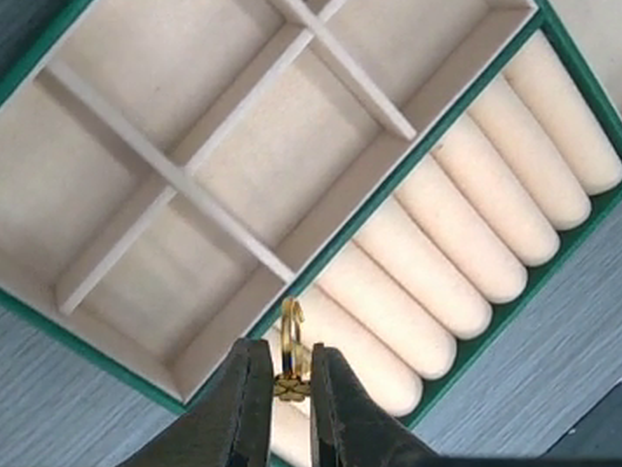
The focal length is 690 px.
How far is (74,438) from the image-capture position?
0.651ft

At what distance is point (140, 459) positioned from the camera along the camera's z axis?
0.270 feet

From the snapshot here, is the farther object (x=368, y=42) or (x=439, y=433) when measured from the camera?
(x=439, y=433)

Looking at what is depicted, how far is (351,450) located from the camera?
0.085m

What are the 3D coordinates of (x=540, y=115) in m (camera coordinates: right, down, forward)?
(0.068, -0.034, 0.203)

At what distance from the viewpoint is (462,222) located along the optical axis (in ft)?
0.660

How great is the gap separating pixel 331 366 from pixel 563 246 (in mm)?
124

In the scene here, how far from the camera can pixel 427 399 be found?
0.220 meters

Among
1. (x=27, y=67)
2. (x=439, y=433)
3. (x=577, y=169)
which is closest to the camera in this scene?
(x=27, y=67)

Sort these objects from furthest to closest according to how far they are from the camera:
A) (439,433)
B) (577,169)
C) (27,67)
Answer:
(439,433) > (577,169) > (27,67)

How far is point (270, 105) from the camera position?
0.617 ft

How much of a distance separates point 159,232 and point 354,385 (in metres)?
0.090

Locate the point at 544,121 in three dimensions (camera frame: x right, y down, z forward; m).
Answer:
(0.069, -0.033, 0.205)

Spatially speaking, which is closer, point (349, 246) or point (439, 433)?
point (349, 246)

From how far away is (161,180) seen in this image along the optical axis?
177 millimetres

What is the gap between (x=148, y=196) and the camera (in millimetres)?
181

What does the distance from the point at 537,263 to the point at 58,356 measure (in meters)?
0.148

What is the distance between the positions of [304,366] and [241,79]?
0.265 feet

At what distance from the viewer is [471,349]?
0.220 meters

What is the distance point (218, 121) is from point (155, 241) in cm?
3.6

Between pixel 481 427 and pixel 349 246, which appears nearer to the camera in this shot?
pixel 349 246

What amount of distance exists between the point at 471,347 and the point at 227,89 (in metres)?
0.111

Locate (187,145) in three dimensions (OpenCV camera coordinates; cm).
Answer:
(-3.3, -2.3, 18.1)
